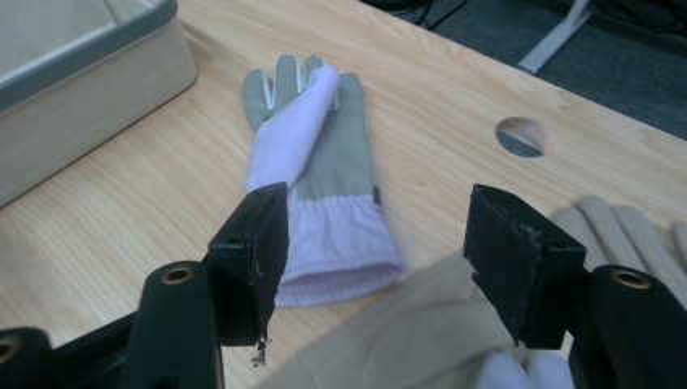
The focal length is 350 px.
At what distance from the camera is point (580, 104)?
13.42 inches

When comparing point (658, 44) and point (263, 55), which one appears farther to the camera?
point (658, 44)

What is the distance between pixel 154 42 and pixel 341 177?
20.5 cm

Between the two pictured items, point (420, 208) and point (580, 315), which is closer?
point (580, 315)

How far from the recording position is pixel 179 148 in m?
0.32

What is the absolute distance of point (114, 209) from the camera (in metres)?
0.29

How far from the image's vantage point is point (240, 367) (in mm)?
223

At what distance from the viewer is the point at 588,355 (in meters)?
0.07

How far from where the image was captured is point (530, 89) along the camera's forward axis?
35.3 cm

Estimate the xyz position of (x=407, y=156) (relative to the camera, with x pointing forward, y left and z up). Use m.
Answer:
(0.311, -0.058, 0.034)

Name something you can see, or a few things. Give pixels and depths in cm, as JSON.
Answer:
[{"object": "grey-rimmed beige tub", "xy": [81, 55], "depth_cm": 26.4}, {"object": "beige glove", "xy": [405, 341], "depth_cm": 21.6}]

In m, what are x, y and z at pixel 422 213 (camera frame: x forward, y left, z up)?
(0.280, -0.064, -0.014)

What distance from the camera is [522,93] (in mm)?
351

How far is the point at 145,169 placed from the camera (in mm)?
309

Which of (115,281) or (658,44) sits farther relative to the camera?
(658,44)

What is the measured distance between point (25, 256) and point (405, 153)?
0.31 meters

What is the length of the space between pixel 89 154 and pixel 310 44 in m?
0.25

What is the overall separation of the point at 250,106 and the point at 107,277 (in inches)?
7.00
